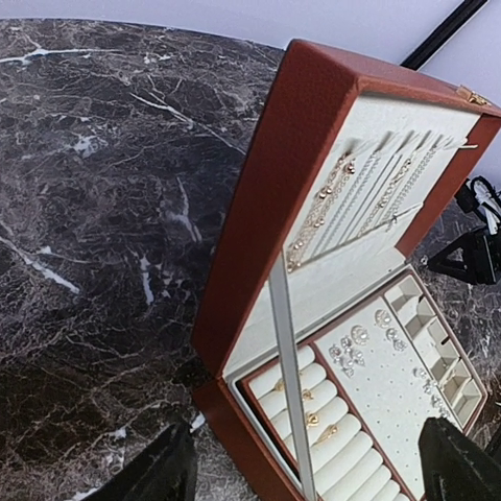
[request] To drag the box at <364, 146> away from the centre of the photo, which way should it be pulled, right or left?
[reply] right
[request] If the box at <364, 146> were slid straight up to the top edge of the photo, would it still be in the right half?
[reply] yes
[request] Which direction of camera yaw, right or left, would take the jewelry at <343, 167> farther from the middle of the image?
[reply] left
